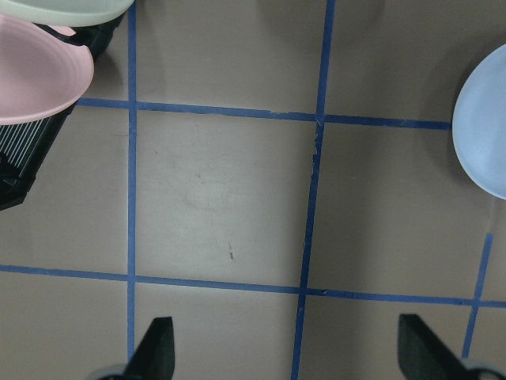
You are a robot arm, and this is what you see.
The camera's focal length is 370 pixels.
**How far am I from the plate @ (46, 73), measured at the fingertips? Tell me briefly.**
About 40.3 cm straight-line.

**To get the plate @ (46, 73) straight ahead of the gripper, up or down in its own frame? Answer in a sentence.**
Move up.

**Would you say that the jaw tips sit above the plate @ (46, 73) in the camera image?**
No.

